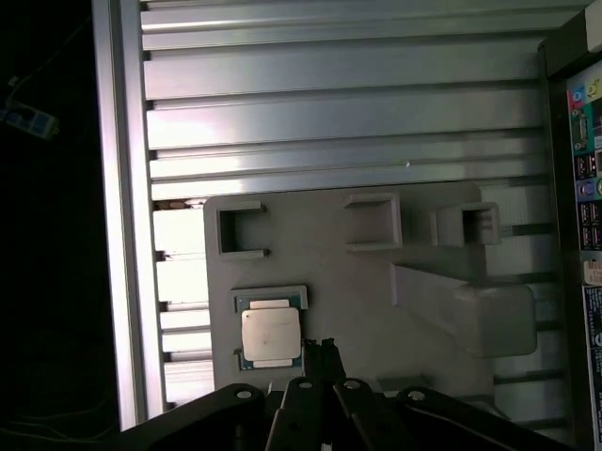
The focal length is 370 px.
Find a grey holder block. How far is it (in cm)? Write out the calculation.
Position in the image: (456, 223)
Edges: (431, 227), (498, 222)
Size in pixels = √((498 - 431)² + (227 - 222)²) = 67 px
True size ≈ 4.8 cm
Depth = focal length × true size / size in pixels = 370 × 4.8 / 67 = 26.5 cm
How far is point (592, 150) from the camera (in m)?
0.264
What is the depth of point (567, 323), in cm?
28.1
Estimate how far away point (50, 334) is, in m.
1.107
